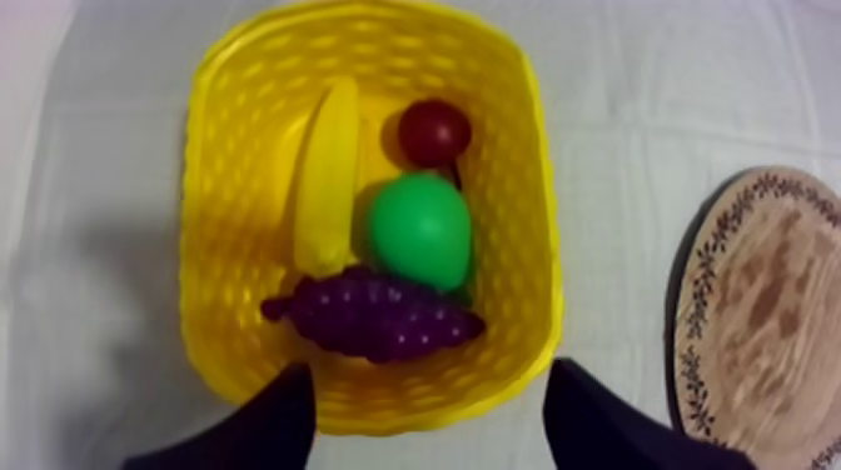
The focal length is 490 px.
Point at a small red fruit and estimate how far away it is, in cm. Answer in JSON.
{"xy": [433, 131], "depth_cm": 30.6}
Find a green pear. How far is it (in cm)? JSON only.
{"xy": [421, 228], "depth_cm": 27.8}
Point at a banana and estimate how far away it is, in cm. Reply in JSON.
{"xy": [328, 176], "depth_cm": 30.4}
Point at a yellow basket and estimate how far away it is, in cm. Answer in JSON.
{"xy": [230, 151], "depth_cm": 26.5}
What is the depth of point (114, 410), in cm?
30.2
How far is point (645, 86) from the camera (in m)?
0.368
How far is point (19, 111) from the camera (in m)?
0.316
